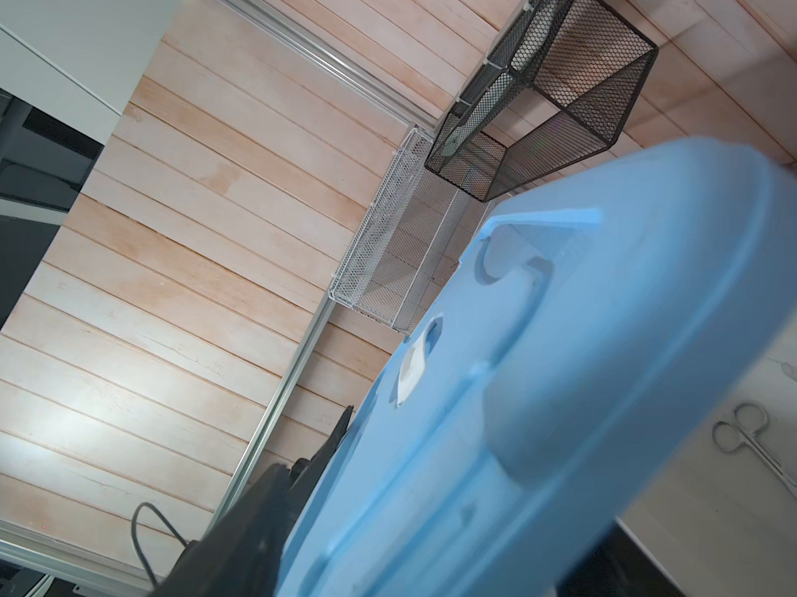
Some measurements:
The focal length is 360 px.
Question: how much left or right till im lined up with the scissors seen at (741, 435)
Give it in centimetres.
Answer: 33.7cm right

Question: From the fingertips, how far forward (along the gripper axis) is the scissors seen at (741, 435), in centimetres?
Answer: roughly 19.3cm

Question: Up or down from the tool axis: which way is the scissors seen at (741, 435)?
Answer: down

